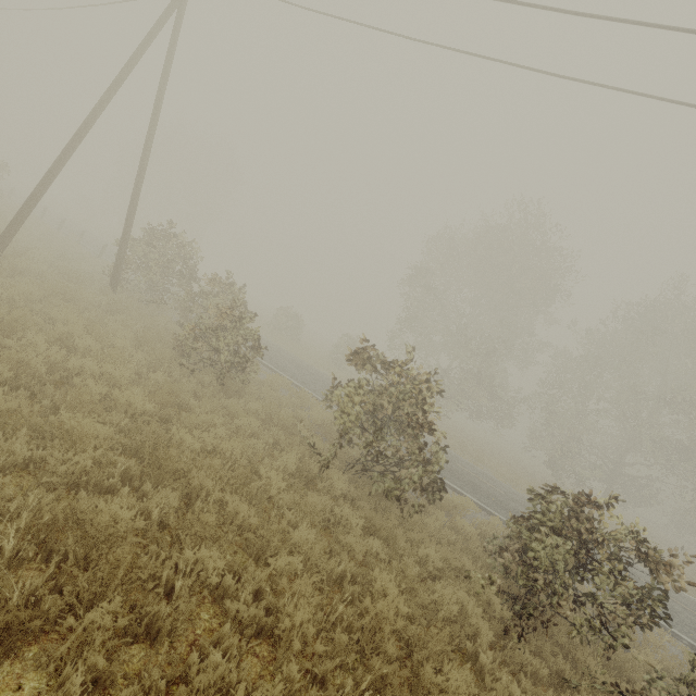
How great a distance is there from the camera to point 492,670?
15.7 feet

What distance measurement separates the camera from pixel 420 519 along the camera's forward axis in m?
7.32

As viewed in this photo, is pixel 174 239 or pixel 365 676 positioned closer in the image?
pixel 365 676

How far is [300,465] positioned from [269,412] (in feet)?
8.19

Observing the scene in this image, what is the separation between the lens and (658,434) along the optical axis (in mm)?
21062

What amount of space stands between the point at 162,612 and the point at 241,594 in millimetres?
978

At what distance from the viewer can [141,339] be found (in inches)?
380

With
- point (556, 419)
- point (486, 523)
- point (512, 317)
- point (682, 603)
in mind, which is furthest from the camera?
point (512, 317)

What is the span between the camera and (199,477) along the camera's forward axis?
193 inches

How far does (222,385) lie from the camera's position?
9852mm

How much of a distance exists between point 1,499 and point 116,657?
213 centimetres

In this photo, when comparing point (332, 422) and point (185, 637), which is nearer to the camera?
point (185, 637)

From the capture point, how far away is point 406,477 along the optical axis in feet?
23.6

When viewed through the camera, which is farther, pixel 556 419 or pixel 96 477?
pixel 556 419

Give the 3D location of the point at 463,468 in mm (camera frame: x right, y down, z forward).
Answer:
(5276, 5474, 15852)

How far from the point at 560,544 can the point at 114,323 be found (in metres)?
11.6

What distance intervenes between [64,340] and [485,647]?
9284 mm

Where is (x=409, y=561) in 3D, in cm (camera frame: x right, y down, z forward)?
(107, 372, 605)

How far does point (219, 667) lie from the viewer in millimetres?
2840

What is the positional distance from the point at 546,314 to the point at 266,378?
82.8 ft

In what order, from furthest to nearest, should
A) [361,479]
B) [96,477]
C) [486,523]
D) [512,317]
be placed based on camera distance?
[512,317] → [486,523] → [361,479] → [96,477]
